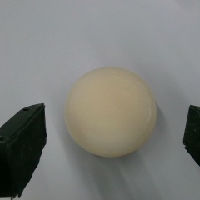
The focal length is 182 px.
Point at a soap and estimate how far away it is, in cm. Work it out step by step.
Position in the image: (110, 110)
Opposite edges: (65, 106), (156, 117)
Span in the image = sqrt((156 - 65)^2 + (117 - 106)^2) = 92 px
Actual span ≈ 6.5 cm
Depth = focal length * actual span / span in the image = 182 * 6.5 / 92 = 12.9 cm
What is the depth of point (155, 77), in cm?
16.5
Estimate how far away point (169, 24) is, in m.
0.182
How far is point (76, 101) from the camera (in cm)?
13.1
